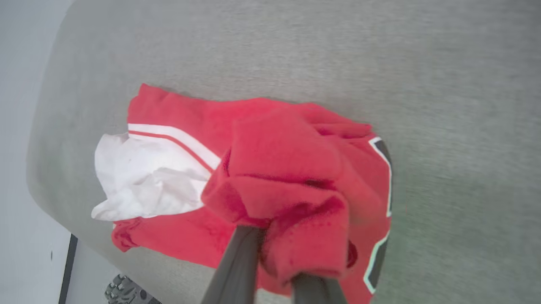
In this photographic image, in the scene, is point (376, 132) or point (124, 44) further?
point (124, 44)

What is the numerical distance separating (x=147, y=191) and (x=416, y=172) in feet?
0.718

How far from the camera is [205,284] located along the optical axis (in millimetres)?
206

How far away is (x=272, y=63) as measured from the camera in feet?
0.644

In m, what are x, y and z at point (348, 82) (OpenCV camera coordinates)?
(0.062, -0.056, 0.165)

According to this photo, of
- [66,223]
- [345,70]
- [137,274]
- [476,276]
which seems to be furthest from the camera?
[66,223]

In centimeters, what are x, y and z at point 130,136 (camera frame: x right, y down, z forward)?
(-15.2, -1.8, 22.3)

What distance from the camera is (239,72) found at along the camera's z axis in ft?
0.691

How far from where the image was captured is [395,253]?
13.9 cm

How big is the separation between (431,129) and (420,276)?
0.321 ft

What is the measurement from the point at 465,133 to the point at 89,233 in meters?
0.463

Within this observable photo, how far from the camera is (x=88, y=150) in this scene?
328 millimetres

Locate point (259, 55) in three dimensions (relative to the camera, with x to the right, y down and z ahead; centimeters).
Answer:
(-1.1, -9.6, 20.5)

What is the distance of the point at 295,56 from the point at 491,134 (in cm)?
15.3

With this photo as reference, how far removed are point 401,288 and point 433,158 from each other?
89 mm

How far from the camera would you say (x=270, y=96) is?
191mm

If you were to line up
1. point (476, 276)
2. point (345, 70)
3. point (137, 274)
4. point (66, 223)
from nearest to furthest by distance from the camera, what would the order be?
point (476, 276), point (345, 70), point (137, 274), point (66, 223)

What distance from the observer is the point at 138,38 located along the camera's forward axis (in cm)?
31.0

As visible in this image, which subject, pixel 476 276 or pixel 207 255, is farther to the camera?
pixel 207 255

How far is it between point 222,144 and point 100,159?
152 millimetres

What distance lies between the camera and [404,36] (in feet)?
0.507

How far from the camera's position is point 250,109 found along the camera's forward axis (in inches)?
7.19
